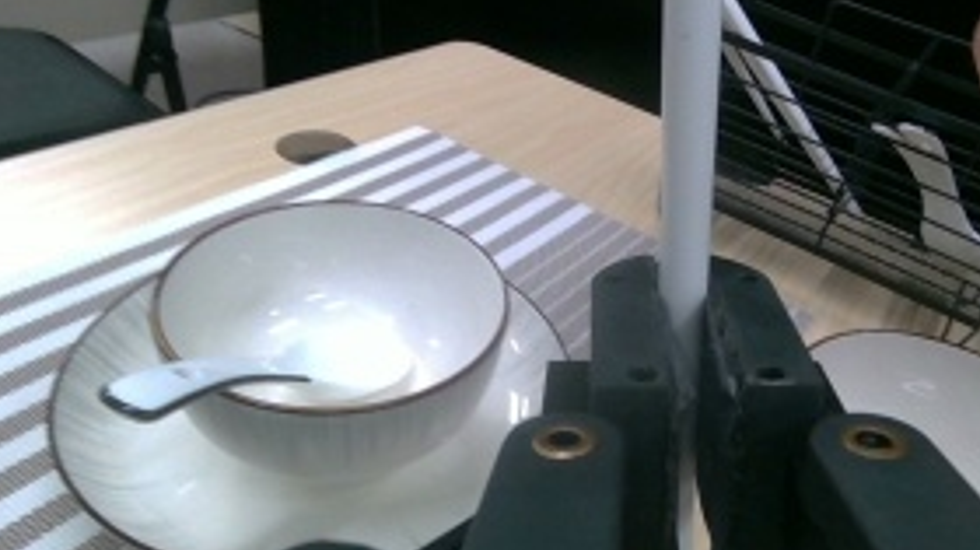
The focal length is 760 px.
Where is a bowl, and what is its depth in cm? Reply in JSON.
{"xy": [348, 292], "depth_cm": 30.2}
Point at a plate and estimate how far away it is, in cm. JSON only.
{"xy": [208, 509], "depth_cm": 25.3}
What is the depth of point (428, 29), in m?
1.471
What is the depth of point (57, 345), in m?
0.308
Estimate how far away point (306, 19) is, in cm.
144.2
